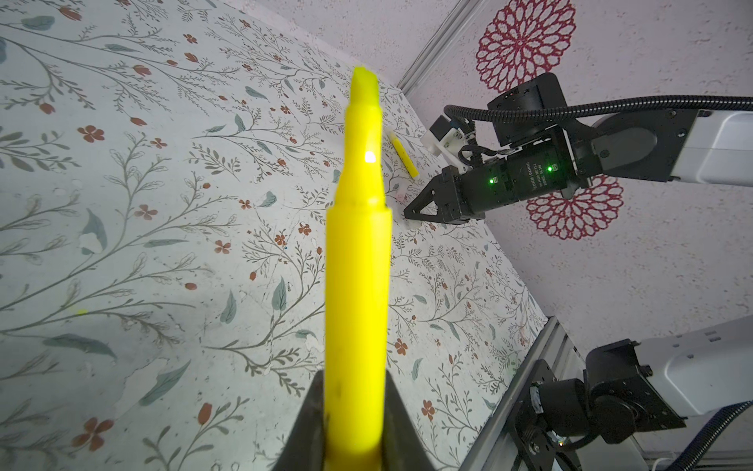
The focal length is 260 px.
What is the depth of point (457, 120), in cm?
36.3
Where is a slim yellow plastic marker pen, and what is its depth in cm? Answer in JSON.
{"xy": [359, 216], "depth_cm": 5.5}
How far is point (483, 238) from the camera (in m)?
0.610
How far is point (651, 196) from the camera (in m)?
0.507
